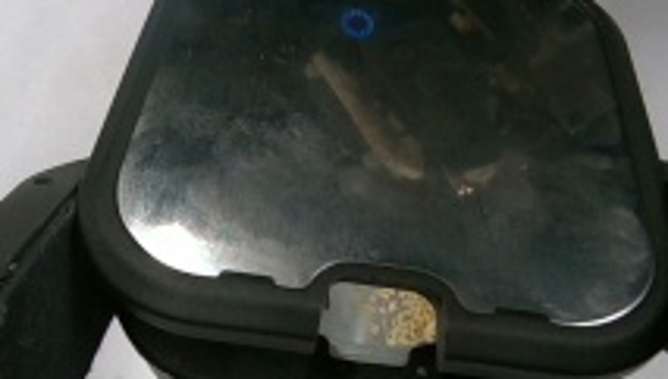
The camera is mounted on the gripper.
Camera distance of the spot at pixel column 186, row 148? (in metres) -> The spot at pixel column 186, row 148 sits about 0.084 m away.
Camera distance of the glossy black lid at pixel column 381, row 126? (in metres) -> The glossy black lid at pixel column 381, row 126 sits about 0.088 m away.
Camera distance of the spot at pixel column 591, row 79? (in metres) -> The spot at pixel column 591, row 79 sits about 0.095 m away.
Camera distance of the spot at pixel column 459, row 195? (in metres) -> The spot at pixel column 459, row 195 sits about 0.084 m away.
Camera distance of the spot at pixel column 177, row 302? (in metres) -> The spot at pixel column 177, row 302 sits about 0.075 m away.
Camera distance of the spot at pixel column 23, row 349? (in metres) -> The spot at pixel column 23, row 349 sits about 0.072 m away.
